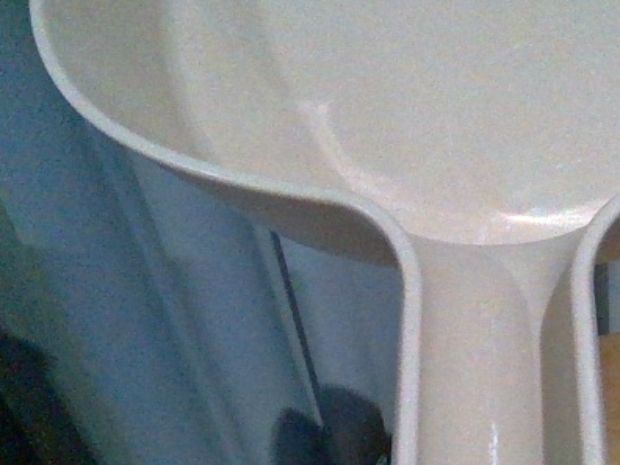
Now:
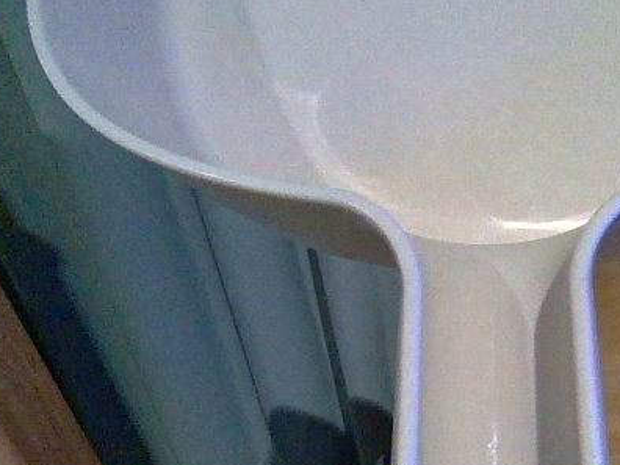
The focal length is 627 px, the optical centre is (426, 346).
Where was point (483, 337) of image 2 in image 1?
moved
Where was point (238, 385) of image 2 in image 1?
out of view
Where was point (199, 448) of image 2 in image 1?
out of view
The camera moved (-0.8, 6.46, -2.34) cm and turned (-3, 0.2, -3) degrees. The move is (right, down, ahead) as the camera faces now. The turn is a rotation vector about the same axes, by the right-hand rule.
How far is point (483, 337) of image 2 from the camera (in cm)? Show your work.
Match in image 1: it moved, so can't triangulate
Estimated depth ≈ 10.8 cm
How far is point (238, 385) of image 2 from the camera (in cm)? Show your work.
Match in image 1: out of view, so can't triangulate
Estimated depth ≈ 95.0 cm
